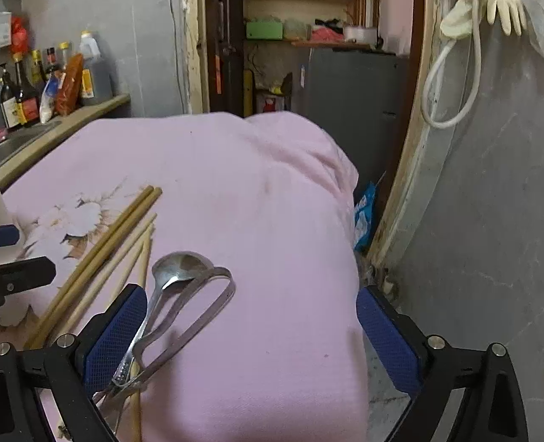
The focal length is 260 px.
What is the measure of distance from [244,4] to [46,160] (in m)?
1.841

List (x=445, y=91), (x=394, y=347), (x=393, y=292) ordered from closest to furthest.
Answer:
(x=394, y=347), (x=445, y=91), (x=393, y=292)

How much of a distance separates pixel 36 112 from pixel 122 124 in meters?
0.509

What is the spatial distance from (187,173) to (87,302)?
178 mm

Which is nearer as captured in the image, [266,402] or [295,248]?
[266,402]

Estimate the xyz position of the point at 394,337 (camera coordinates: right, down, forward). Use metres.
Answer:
(0.043, 0.041, 0.077)

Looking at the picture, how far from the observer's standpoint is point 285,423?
0.335 ft

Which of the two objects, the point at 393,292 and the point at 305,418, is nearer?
the point at 305,418

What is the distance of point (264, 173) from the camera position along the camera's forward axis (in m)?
0.276

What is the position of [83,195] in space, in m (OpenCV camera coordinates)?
(-0.217, -0.027, 0.240)

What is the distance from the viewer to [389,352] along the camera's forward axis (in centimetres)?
7.8

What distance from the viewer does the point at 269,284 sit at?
172 millimetres

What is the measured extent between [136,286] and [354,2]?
2.056 meters

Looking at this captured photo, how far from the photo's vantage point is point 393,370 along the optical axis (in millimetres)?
73

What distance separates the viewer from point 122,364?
0.380 feet

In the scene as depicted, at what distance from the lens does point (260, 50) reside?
165.1 cm

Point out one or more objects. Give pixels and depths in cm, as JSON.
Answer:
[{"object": "metal spoon", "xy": [178, 267], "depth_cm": 17.2}]

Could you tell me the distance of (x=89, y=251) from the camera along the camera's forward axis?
0.179m
